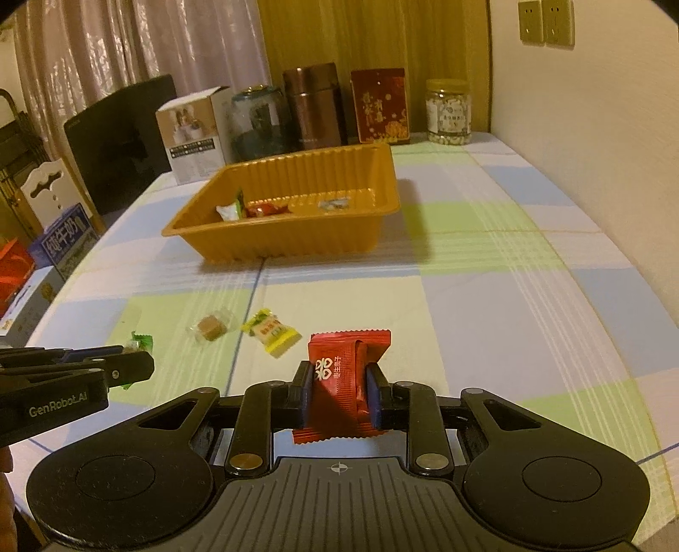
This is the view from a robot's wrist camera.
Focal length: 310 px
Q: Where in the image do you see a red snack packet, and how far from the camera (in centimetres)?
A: <345, 374>, 13.4 centimeters
